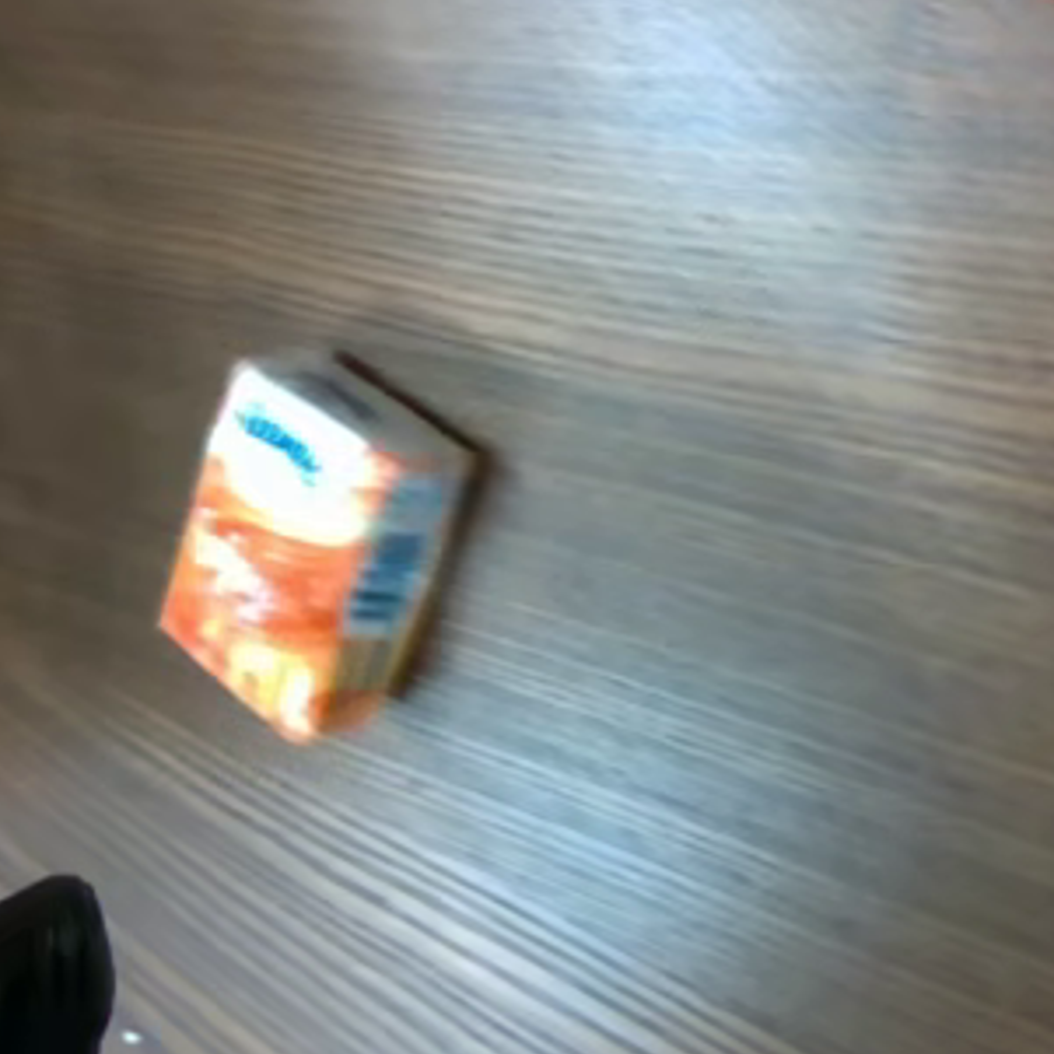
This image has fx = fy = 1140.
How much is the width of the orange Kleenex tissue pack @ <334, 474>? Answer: About 5.6 centimeters across.
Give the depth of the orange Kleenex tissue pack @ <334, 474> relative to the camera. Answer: 22.7 centimeters or so.
